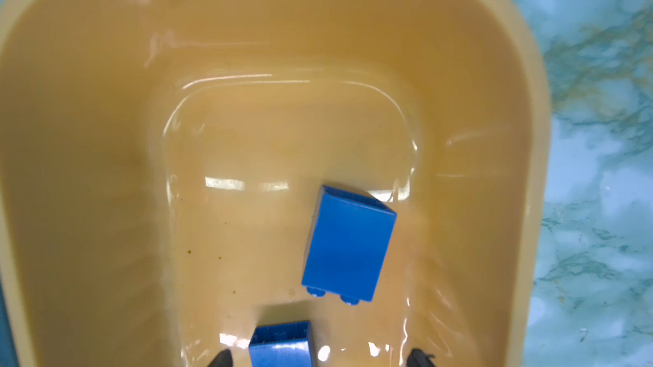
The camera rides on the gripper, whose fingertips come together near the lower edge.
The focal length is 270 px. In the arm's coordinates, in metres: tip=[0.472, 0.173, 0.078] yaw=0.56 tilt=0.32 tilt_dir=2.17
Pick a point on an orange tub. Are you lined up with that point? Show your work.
Orange tub: at (30, 139)
Where the gripper would land: (314, 289)
Offset right in the picture ≈ -0.090 m
Offset up in the picture ≈ 0.072 m
Picture right, in the arm's axes = (cos(yaw), sin(yaw)) = (cos(0.56), sin(0.56)) = (0.847, 0.531)
Picture up, in the arm's axes = (-sin(yaw), cos(yaw)) = (-0.531, 0.847)
Move = offset right × picture right + offset up × picture up = -0.090 × (0.847, 0.531) + 0.072 × (-0.531, 0.847) = (-0.114, 0.013) m
Goal = tip + move = (0.472, 0.173) + (-0.114, 0.013) = (0.358, 0.186) m
Distance to move = √((-0.114)² + 0.013²) = 0.115 m
Lined up (within 0.02 m)? 0.115 ≥ 0.02, so no
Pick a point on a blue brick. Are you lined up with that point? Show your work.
Blue brick: at (283, 365)
Where the gripper would land: (314, 289)
Offset right in the picture ≈ -0.016 m
Offset up in the picture ≈ -0.031 m
Picture right, in the arm's axes = (cos(yaw), sin(yaw)) = (cos(0.56), sin(0.56)) = (0.847, 0.531)
Picture up, in the arm's axes = (-sin(yaw), cos(yaw)) = (-0.531, 0.847)
Move = offset right × picture right + offset up × picture up = -0.016 × (0.847, 0.531) + (-0.031) × (-0.531, 0.847) = (0.003, -0.035) m
Goal = tip + move = (0.472, 0.173) + (0.003, -0.035) = (0.475, 0.138) m
Distance to move = √(0.003² + (-0.035)²) = 0.035 m
Lined up (within 0.02 m)? 0.035 ≥ 0.02, so no
